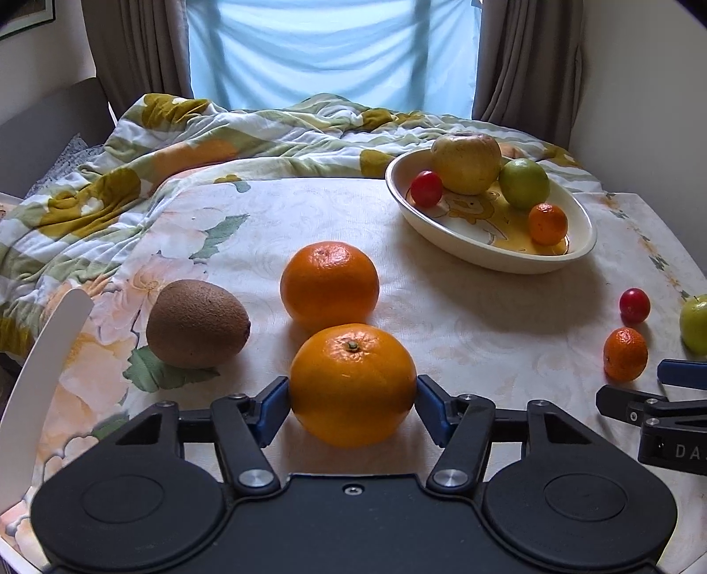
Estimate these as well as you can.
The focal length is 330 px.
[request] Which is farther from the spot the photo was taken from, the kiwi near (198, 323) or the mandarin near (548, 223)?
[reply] The mandarin
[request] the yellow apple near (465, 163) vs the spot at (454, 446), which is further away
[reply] The yellow apple near (465, 163)
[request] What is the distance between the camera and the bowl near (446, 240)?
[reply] 0.214 meters
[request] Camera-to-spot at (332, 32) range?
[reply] 1.019 meters
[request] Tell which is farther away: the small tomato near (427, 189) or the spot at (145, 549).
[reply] The small tomato near (427, 189)
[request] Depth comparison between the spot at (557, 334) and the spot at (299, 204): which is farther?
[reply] The spot at (299, 204)
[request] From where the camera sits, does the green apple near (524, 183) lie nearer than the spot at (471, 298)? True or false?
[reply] False
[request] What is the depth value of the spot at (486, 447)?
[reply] 0.073 meters
